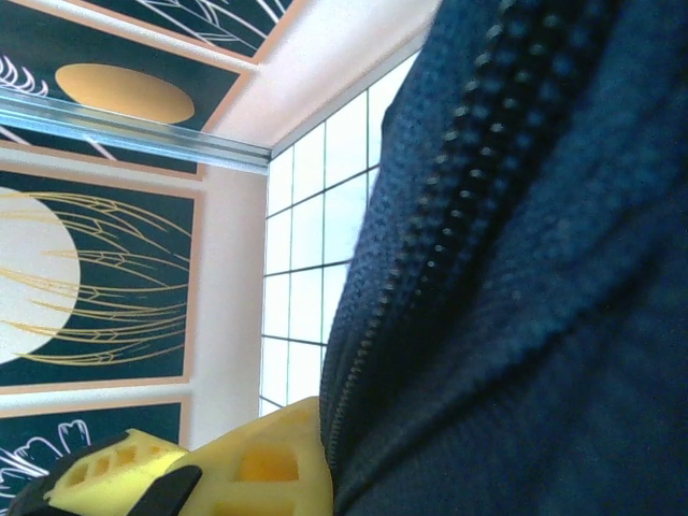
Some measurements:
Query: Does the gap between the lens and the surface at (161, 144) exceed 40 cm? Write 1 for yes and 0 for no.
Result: 1
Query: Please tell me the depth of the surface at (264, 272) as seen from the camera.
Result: About 72.5 cm
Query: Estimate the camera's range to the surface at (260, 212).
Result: About 77.6 cm
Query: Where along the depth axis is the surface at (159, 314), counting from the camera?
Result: About 69.9 cm
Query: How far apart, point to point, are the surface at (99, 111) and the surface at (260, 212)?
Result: About 29.4 cm
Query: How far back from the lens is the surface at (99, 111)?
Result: About 64.2 cm
